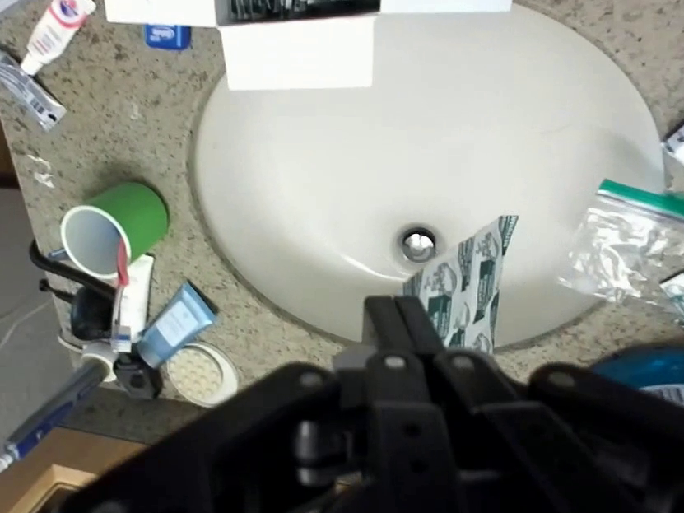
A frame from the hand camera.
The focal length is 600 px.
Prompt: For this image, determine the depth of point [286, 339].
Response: Close to 65.0 centimetres.

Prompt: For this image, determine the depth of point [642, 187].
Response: Close to 50.3 centimetres.

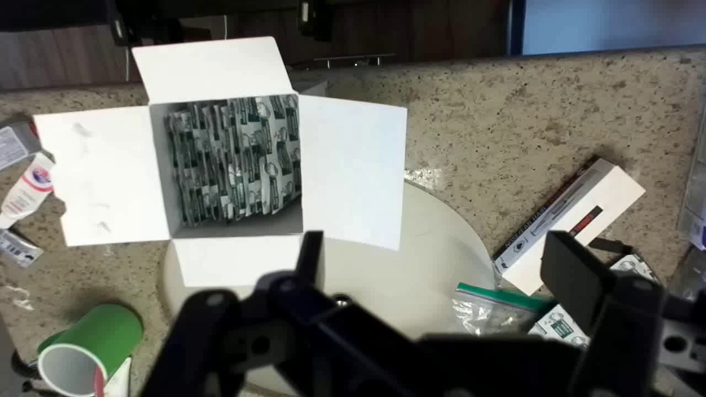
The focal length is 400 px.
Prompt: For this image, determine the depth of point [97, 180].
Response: Close to 27.5 centimetres.

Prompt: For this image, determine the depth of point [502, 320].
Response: Close to 50.2 centimetres.

